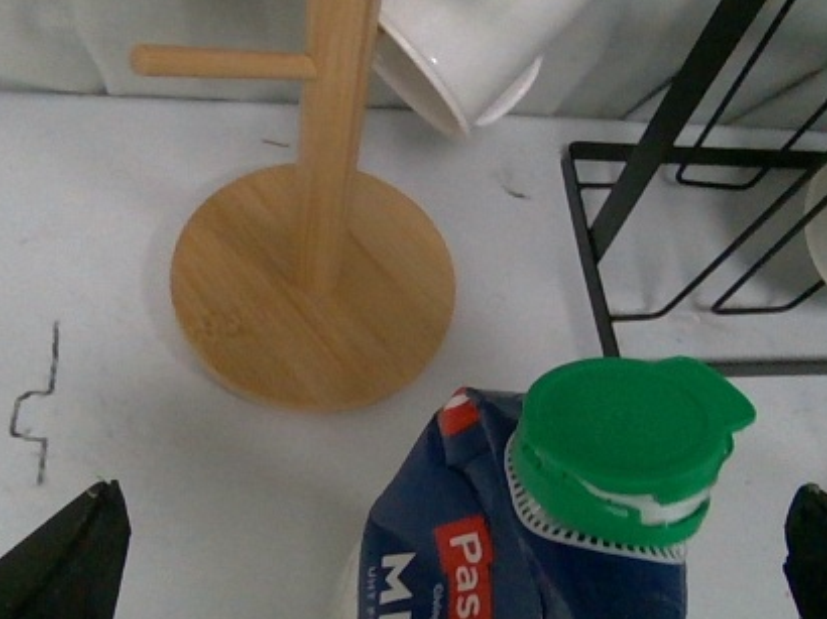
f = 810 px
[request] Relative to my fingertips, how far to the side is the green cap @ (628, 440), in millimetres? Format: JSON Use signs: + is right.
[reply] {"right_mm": 29}
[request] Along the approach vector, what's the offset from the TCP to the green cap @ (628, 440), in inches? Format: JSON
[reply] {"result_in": 0.6}
